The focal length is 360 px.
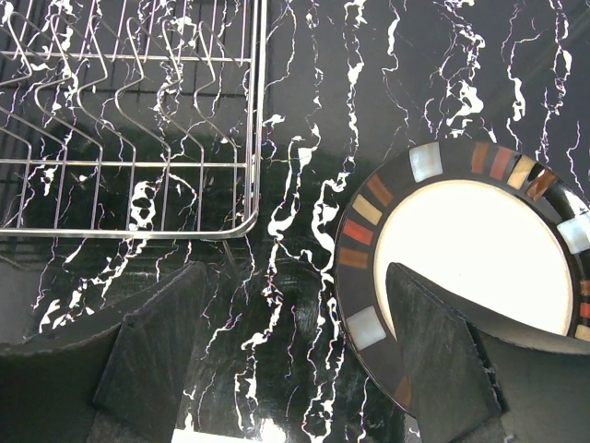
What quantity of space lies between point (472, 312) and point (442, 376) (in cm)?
1.8

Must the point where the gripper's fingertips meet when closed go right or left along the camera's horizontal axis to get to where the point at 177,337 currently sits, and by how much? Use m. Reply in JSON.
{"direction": "left", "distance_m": 0.038}

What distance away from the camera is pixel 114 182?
33.6cm

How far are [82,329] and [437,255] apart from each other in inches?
10.04

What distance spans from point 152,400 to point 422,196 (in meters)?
0.249

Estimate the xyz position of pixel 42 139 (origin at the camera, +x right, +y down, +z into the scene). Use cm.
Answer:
(-24.6, -8.2, 34.3)

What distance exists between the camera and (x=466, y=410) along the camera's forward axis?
0.263ft

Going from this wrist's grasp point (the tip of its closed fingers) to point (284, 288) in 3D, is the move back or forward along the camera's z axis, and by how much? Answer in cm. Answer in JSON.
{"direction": "forward", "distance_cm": 17.2}

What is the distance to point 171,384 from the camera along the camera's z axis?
0.363 ft

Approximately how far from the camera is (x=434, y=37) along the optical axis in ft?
1.301

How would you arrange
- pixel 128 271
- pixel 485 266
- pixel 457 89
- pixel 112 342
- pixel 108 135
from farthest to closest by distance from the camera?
pixel 457 89 → pixel 108 135 → pixel 128 271 → pixel 485 266 → pixel 112 342

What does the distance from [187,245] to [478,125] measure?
1.036 feet

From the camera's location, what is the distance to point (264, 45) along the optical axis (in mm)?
381

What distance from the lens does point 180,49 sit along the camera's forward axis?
375mm

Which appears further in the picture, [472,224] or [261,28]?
[261,28]

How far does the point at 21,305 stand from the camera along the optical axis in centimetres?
30.5

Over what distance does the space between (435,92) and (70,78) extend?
375 millimetres

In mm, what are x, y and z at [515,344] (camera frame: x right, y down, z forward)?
(40, 22, 66)

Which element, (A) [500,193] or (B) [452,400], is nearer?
(B) [452,400]

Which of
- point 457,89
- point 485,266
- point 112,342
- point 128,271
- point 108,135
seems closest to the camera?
point 112,342

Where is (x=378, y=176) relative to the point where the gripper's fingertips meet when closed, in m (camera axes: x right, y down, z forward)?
(0.063, -0.057, 0.128)

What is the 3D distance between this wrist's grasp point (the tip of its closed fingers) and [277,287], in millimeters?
176

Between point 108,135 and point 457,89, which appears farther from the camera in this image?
point 457,89

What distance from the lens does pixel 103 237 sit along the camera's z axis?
323 millimetres

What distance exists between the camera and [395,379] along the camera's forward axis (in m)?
0.242

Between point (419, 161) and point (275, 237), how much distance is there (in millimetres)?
141

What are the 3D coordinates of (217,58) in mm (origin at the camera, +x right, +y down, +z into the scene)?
(-85, -173, 373)
